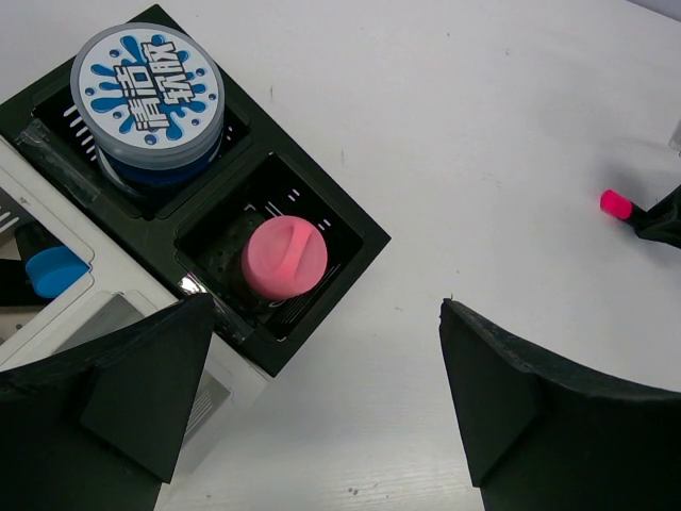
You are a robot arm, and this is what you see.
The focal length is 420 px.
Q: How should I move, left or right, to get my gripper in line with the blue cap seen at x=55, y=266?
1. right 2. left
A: 2
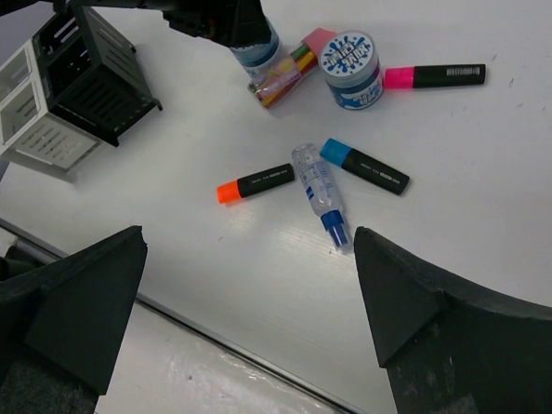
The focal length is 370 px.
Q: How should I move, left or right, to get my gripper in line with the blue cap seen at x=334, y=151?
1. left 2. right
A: 2
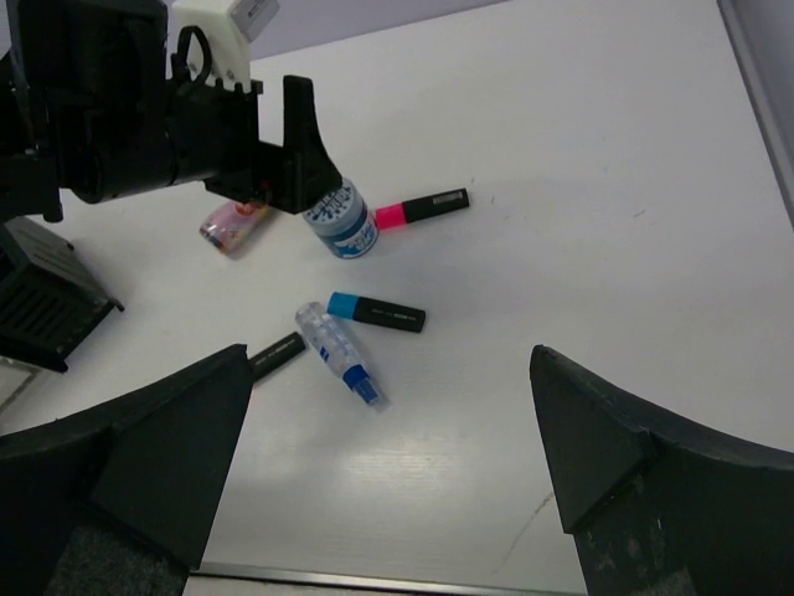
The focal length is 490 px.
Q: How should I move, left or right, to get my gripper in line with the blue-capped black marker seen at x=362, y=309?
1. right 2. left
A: 2
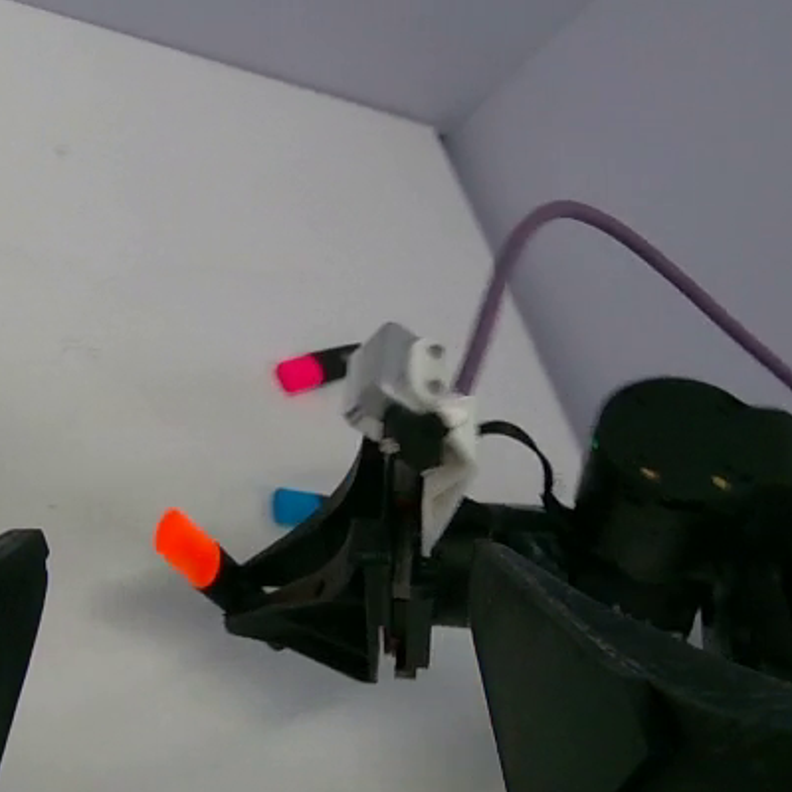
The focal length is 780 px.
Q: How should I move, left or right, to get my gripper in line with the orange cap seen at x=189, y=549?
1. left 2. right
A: 1
